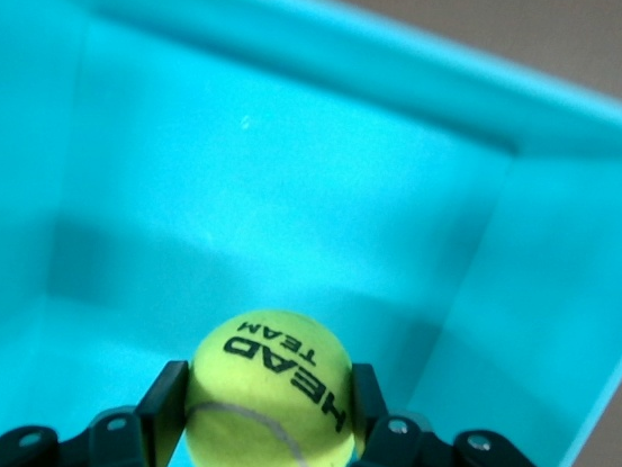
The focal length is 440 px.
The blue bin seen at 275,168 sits 224 mm from the camera.
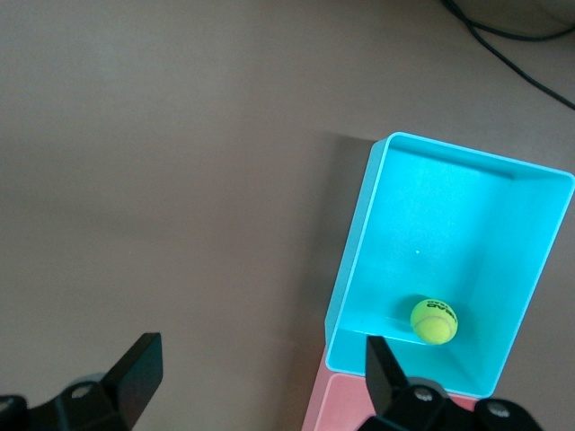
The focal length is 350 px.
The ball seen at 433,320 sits 500 mm from the camera.
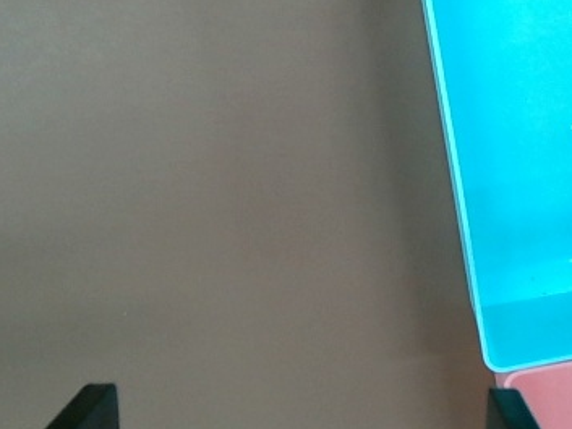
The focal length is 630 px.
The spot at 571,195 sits 535 mm from the camera.
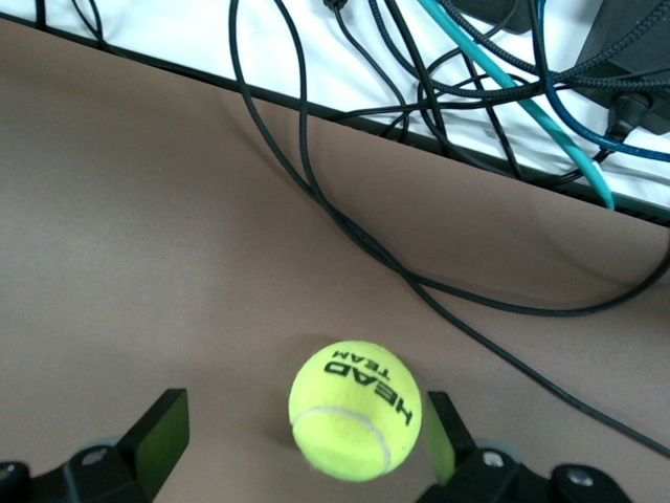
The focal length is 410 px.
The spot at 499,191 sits 267 mm from the camera.
